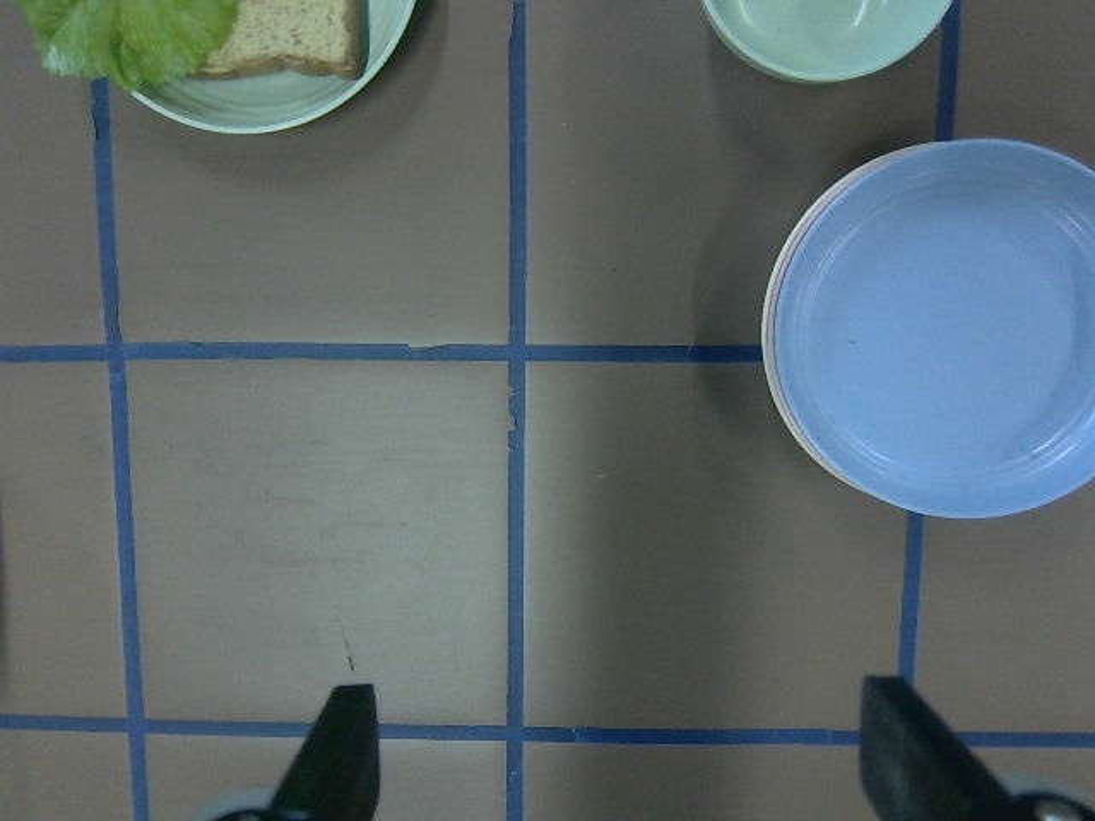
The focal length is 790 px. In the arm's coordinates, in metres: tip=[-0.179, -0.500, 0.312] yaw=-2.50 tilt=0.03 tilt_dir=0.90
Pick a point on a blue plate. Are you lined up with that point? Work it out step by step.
Blue plate: at (933, 337)
Going straight down, the gripper lands at: (587, 448)
Error right in the picture ~ 0.200 m
Error up in the picture ~ 0.065 m
Picture right, in the arm's axes = (cos(yaw), sin(yaw)) = (cos(-2.50), sin(-2.50)) = (-0.801, -0.598)
Picture up, in the arm's axes = (-sin(yaw), cos(yaw)) = (0.598, -0.801)
Move = error right * picture right + error up * picture up = 0.200 * (-0.801, -0.598) + 0.065 * (0.598, -0.801) = (-0.121, -0.172) m
Target = tip + move = (-0.179, -0.500) + (-0.121, -0.172) = (-0.300, -0.672) m
Length of the move = sqrt((-0.121)**2 + (-0.172)**2) = 0.210 m
Lined up (within 0.02 m)? 0.210 >= 0.02, so no
